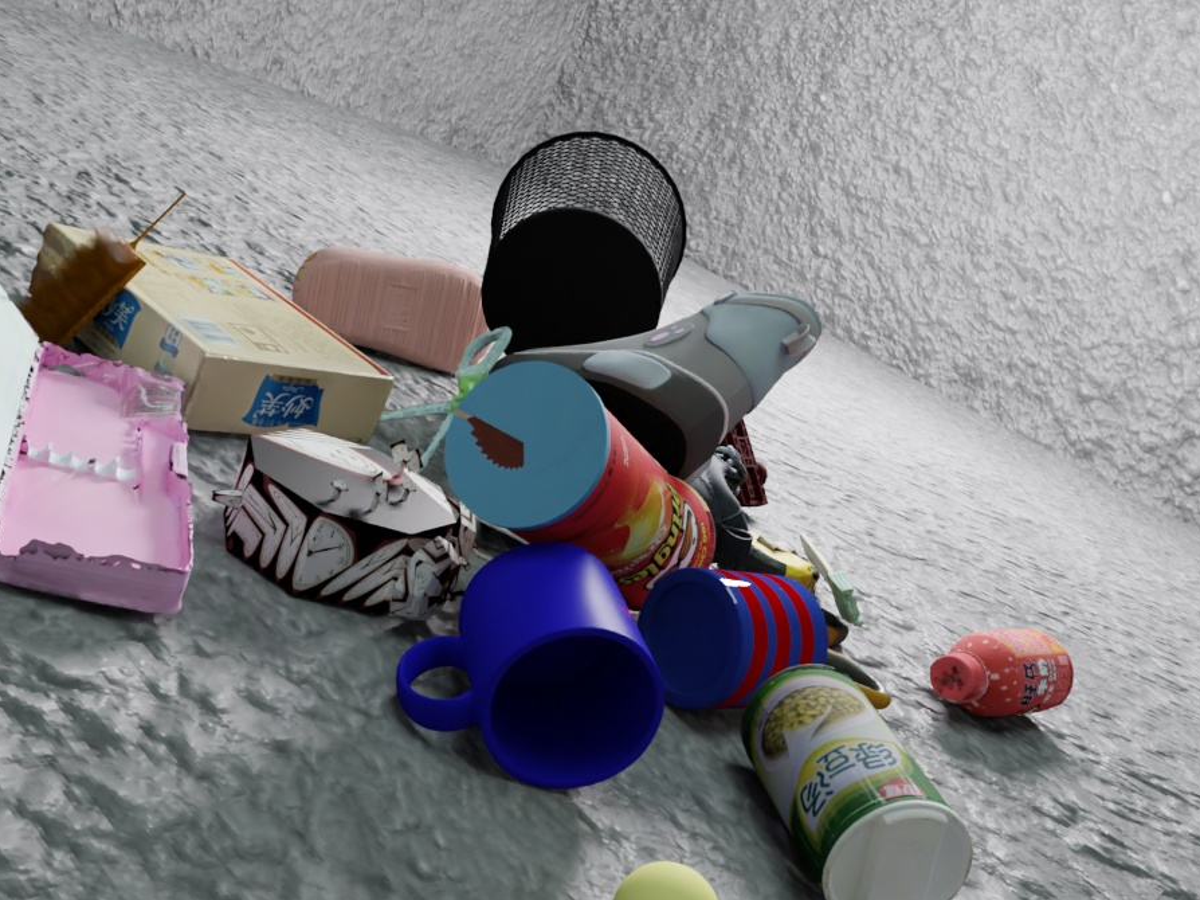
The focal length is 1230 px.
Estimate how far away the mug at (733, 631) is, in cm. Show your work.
Opposite edges: (637, 626), (827, 626)
Actual span parallel to the image plane ≈ 10.6 cm
Span in the image = 827 − 637 = 190 px
Depth = focal length × actual span ÷ span in the image = 1230 × 10.6 ÷ 190 = 68.6 cm
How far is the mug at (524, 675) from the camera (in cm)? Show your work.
Opposite edges: (589, 553), (428, 729)
Actual span parallel to the image plane ≈ 10.7 cm
Span in the image = √((589 − 428)² + (729 − 553)²) = 239 px
Depth = focal length × actual span ÷ span in the image = 1230 × 10.7 ÷ 239 = 55.1 cm
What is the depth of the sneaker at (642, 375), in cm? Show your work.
Opposite edges: (503, 362), (766, 293)
Actual span parallel to the image plane ≈ 19.1 cm
Span in the image = √((766 − 503)² + (362 − 293)²) = 272 px
Depth = focal length × actual span ÷ span in the image = 1230 × 19.1 ÷ 272 = 86.4 cm
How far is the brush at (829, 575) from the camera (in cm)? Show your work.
Opposite edges: (804, 535), (855, 625)
Actual span parallel to the image plane ≈ 7.9 cm
Span in the image = √((855 − 804)² + (625 − 535)²) = 103 px
Depth = focal length × actual span ÷ span in the image = 1230 × 7.9 ÷ 103 = 94.3 cm
